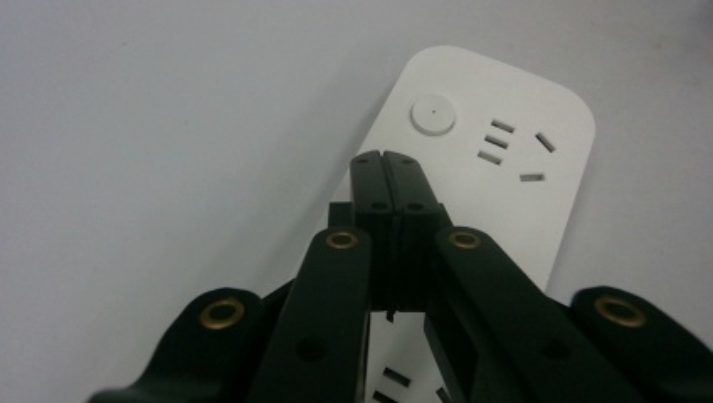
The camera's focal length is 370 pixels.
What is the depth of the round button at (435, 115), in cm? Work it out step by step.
Physical span ~ 1.5 cm
Endpoints: (411, 115), (454, 115)
Apparent span = 454 - 411 = 43 px
Depth = focal length * physical span / apparent span = 370 * 1.5 / 43 = 12.9 cm
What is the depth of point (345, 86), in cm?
16.6
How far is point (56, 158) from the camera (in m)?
0.156
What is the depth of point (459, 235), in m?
0.078
